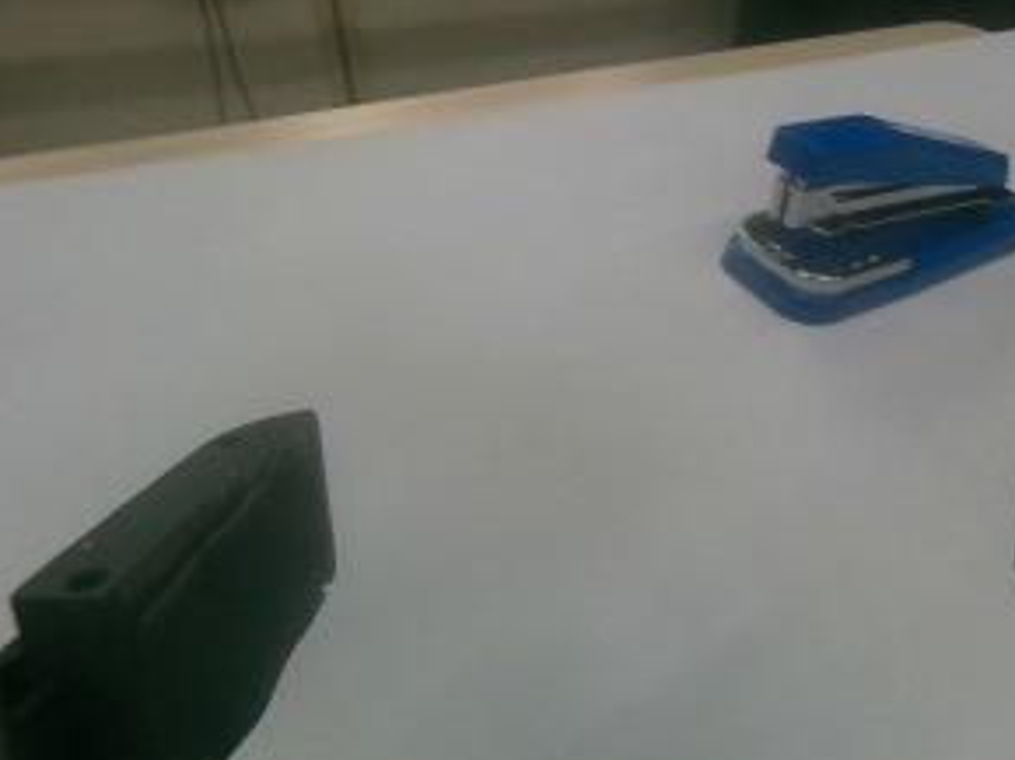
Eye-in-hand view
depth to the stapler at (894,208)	0.28 meters
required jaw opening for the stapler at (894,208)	0.07 meters
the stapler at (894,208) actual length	0.11 meters
